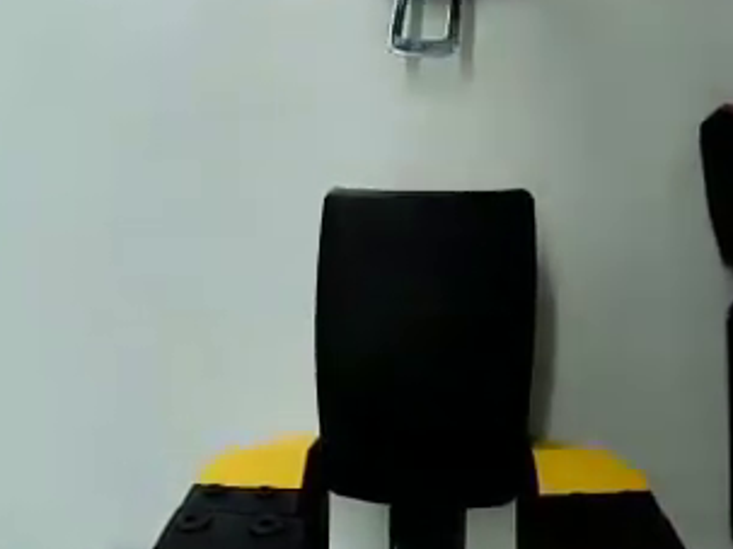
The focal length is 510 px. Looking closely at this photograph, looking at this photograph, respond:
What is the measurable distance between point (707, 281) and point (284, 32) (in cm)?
16.1

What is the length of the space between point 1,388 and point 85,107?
119 millimetres

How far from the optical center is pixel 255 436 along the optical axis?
143mm

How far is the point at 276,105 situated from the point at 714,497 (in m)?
0.184

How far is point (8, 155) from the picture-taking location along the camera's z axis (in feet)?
0.601

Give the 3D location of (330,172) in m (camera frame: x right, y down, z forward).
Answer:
(-0.011, -0.030, 0.152)

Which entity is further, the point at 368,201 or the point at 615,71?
the point at 615,71

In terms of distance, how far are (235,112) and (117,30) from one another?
8.2 centimetres

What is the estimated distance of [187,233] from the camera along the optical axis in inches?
6.20

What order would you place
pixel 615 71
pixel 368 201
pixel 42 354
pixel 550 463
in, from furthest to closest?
pixel 42 354, pixel 615 71, pixel 368 201, pixel 550 463

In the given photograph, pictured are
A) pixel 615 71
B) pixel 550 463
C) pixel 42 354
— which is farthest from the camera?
pixel 42 354

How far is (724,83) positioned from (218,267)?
0.579ft

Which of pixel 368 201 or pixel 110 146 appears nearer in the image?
pixel 368 201

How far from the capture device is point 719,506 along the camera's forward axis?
4.45 inches

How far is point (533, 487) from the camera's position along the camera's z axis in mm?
88

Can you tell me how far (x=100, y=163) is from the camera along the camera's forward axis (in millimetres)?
170

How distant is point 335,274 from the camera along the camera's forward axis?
4.46 inches

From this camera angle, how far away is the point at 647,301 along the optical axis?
128 millimetres

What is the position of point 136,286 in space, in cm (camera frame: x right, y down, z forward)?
(-7.6, 0.6, 15.8)

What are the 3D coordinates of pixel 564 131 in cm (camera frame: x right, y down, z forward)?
(5.9, -4.2, 14.0)

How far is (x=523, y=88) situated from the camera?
145 millimetres

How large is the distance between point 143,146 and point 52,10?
11.9cm

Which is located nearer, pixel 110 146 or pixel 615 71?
pixel 615 71
